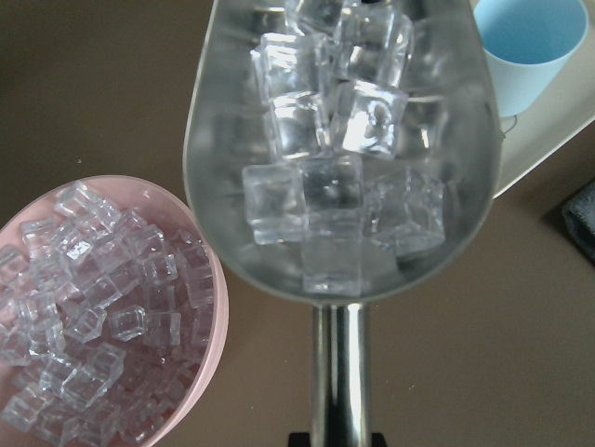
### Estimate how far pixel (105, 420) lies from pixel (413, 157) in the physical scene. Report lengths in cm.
28.6 centimeters

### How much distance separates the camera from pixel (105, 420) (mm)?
302 millimeters

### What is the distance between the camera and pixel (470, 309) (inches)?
12.9 inches

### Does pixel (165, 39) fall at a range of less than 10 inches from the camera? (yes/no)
No

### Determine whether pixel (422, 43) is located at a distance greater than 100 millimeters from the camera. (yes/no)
Yes

